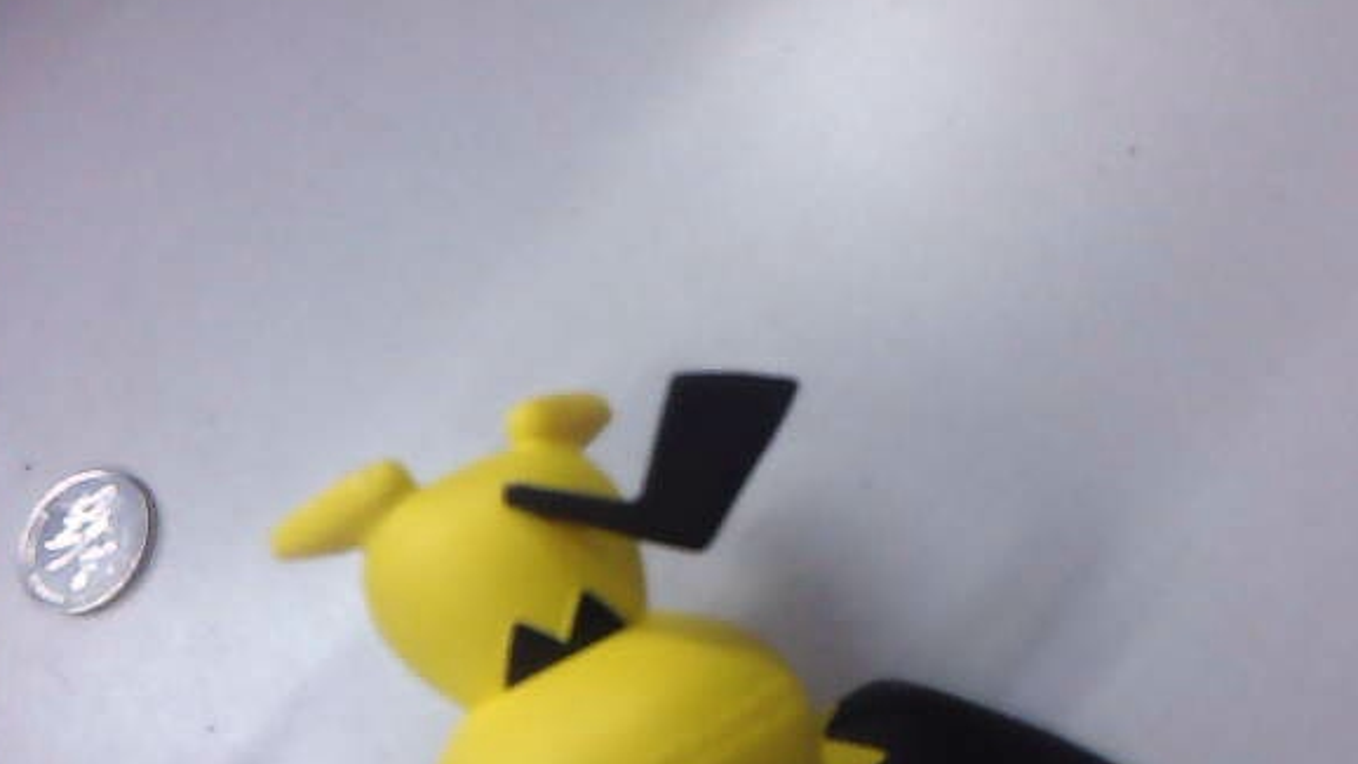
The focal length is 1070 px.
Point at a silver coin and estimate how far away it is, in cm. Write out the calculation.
Pixel: (85, 539)
Endpoints: (53, 608), (122, 471)
Span in pixels = √((122 − 53)² + (608 − 471)²) = 153 px
Physical span ≈ 1.8 cm
Depth = focal length × physical span / span in pixels = 1070 × 1.8 / 153 = 12.6 cm
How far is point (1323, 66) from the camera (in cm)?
11.5
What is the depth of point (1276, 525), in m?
0.103
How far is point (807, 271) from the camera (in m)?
0.121
